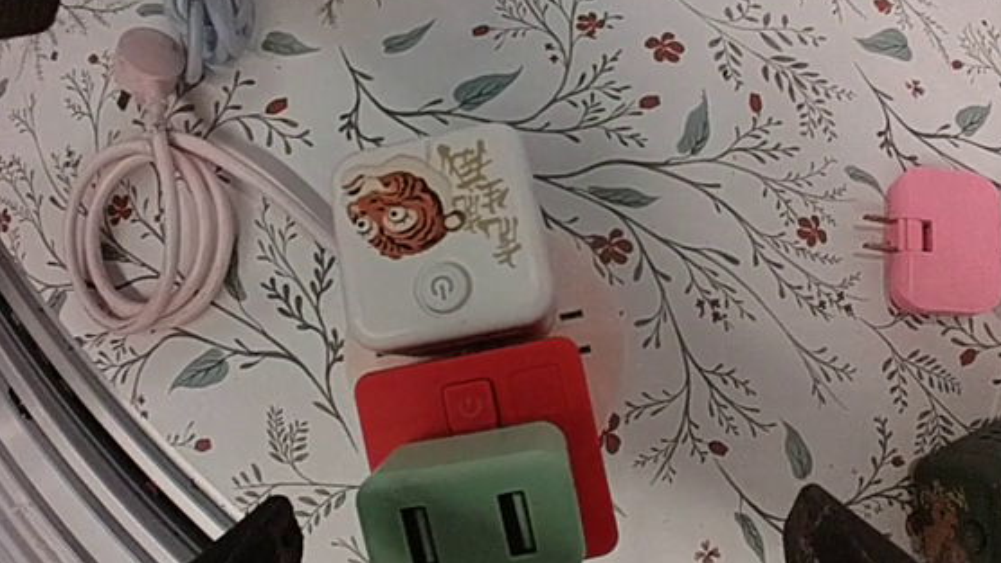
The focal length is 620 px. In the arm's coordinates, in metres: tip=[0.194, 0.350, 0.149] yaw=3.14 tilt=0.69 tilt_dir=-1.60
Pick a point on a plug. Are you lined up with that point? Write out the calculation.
Plug: pixel (474, 511)
Spot straight below the gripper: (542, 524)
Offset right in the image ≈ -0.012 m
Offset up in the image ≈ 0.003 m
Image right, in the arm's axes = (cos(yaw), sin(yaw)) = (cos(3.14), sin(3.14)) = (-1.000, 0.002)
Image up, in the arm's axes = (-sin(yaw), cos(yaw)) = (-0.002, -1.000)
Move = offset right * image right + offset up * image up = -0.012 * (-1.000, 0.002) + 0.003 * (-0.002, -1.000) = (0.012, -0.003) m
New position = tip + move = (0.194, 0.350) + (0.012, -0.003) = (0.206, 0.347) m
Distance to move = sqrt(0.012^2 + (-0.003)^2) = 0.012 m
Lined up (within 0.02 m)? 0.012 < 0.02, so yes
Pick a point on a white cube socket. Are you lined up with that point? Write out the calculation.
White cube socket: pixel (443, 247)
Spot straight below the gripper: (542, 524)
Offset right in the image ≈ -0.023 m
Offset up in the image ≈ 0.061 m
Image right, in the arm's axes = (cos(yaw), sin(yaw)) = (cos(3.14), sin(3.14)) = (-1.000, 0.002)
Image up, in the arm's axes = (-sin(yaw), cos(yaw)) = (-0.002, -1.000)
Move = offset right * image right + offset up * image up = -0.023 * (-1.000, 0.002) + 0.061 * (-0.002, -1.000) = (0.023, -0.061) m
New position = tip + move = (0.194, 0.350) + (0.023, -0.061) = (0.217, 0.289) m
Distance to move = sqrt(0.023^2 + (-0.061)^2) = 0.065 m
Lined up (within 0.02 m)? 0.065 >= 0.02, so no
